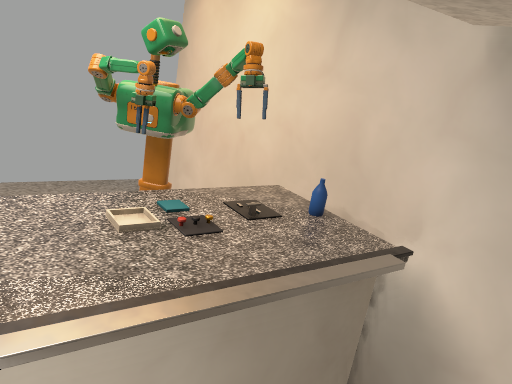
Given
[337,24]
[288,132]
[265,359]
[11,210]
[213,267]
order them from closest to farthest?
[213,267]
[11,210]
[265,359]
[337,24]
[288,132]

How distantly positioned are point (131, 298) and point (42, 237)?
1.297 feet

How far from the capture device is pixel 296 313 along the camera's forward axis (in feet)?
4.691

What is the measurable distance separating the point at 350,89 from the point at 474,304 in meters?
0.958

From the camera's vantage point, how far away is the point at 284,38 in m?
2.139

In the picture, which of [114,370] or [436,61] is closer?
[114,370]

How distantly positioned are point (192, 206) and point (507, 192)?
1050mm

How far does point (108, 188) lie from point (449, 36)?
3.616 metres

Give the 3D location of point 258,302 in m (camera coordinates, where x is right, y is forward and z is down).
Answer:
(0.006, 1.000, 0.260)

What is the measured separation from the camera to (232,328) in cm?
127.4

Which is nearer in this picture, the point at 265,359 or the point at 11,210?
the point at 11,210

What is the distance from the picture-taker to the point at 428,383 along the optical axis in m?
1.571

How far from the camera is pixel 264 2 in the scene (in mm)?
2256

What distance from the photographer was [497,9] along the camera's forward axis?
102.6 cm

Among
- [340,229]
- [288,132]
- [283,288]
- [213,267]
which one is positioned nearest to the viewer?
[283,288]

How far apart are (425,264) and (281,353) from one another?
615mm

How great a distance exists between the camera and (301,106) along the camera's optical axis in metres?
2.059

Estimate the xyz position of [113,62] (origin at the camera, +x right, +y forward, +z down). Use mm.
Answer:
(-515, 1536, -468)

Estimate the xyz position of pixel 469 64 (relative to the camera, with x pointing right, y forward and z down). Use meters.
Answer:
(0.703, 1.401, -0.420)

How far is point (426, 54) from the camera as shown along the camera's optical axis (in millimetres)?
1522

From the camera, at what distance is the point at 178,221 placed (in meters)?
1.356

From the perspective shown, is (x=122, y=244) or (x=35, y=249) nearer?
(x=35, y=249)

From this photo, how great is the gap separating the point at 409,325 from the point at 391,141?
0.710 metres
